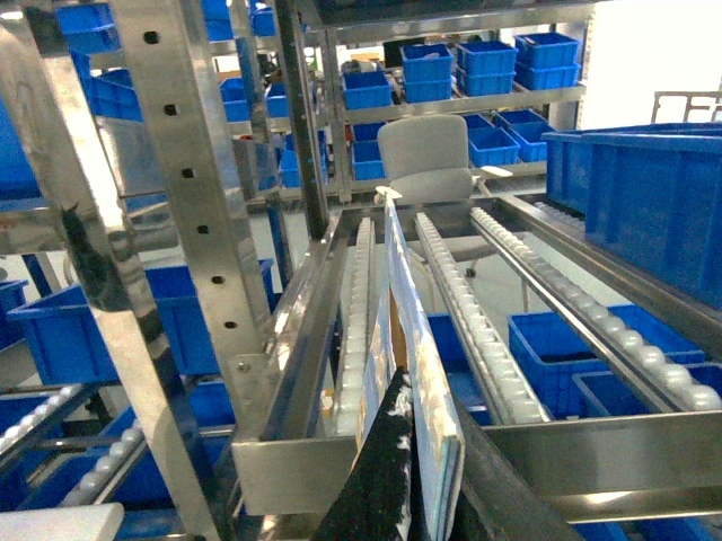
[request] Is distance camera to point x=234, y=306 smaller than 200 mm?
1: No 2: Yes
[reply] 1
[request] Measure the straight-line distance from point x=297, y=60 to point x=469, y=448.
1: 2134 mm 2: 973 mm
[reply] 2
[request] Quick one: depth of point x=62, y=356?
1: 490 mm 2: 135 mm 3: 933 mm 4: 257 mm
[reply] 3
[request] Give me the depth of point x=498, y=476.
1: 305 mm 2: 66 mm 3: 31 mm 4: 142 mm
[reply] 2
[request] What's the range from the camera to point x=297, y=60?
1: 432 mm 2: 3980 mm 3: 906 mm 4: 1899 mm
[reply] 3
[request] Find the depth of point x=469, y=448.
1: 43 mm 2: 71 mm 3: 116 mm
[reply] 2
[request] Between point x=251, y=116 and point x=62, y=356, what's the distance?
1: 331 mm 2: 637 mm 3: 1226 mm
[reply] 2
